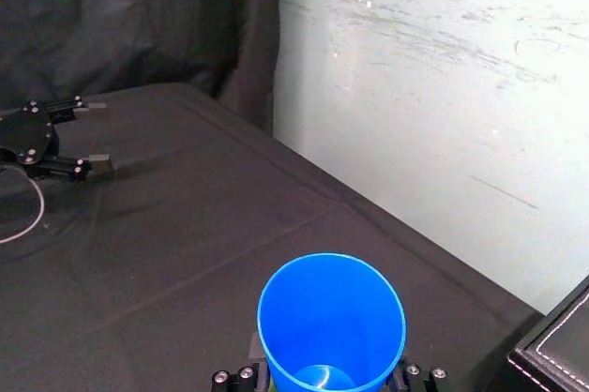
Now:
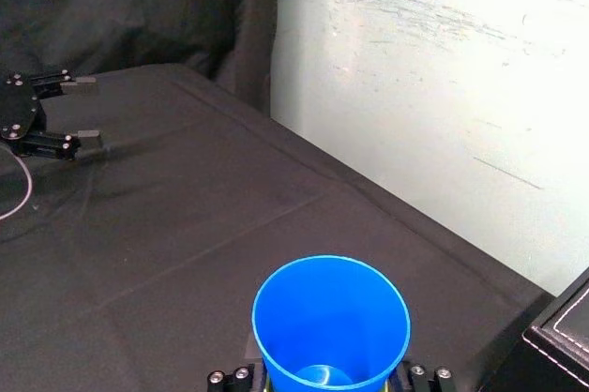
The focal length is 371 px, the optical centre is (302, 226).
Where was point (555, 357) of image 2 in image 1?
[538, 379]
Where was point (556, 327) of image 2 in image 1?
[539, 350]
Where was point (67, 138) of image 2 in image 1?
[79, 162]
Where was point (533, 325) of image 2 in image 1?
[517, 348]
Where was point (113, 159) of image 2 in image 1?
[121, 178]
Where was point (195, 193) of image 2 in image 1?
[199, 212]
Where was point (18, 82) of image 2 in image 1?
[34, 109]
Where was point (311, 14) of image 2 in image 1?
[313, 35]
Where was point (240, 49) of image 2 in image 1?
[244, 68]
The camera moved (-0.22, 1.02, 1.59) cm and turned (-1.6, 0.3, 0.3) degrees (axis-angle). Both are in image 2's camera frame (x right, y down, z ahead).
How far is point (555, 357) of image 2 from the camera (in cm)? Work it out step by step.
Same point in image 1: (538, 379)
Lens distortion: small
With the camera's turn undone = (538, 379) rotated by (1.6, -0.3, -0.3) degrees = (533, 365)
Disparity in x = 533 - 555 = -22 px
Pixels from centre = 533 - 302 = 231 px
Depth = (focal length · move right - pixels from centre · move ahead) / disparity = (371 · (-0.22) - 231 · 1.59) / (-22) = (-81.62 - 367.29) / (-22) = -448.91 / (-22) = 20.4 cm
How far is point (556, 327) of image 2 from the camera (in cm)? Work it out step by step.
Same point in image 1: (539, 350)
Lens distortion: small
With the camera's turn undone = (539, 350) rotated by (1.6, -0.3, -0.3) degrees = (535, 337)
Disparity in x = 535 - 556 = -21 px
Pixels from centre = 535 - 302 = 233 px
Depth = (focal length · move right - pixels from centre · move ahead) / disparity = (371 · (-0.22) - 233 · 1.59) / (-21) = (-81.62 - 370.47) / (-21) = -452.09 / (-21) = 21.5 cm
